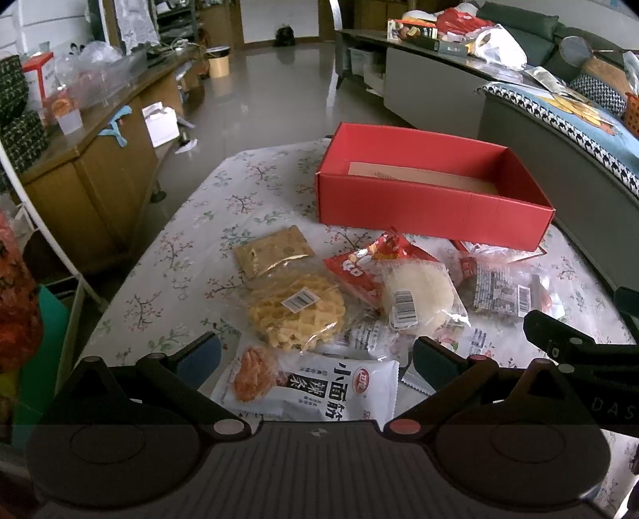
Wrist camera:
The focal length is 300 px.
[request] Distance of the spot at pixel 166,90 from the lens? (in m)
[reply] about 0.946 m
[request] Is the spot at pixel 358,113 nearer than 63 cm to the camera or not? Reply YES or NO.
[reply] NO
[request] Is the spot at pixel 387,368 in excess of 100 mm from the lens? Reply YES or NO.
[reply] YES
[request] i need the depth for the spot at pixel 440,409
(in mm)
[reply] about 66 mm
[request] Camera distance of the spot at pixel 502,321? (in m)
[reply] about 0.266 m
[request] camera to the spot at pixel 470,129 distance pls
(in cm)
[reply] about 69.6 cm
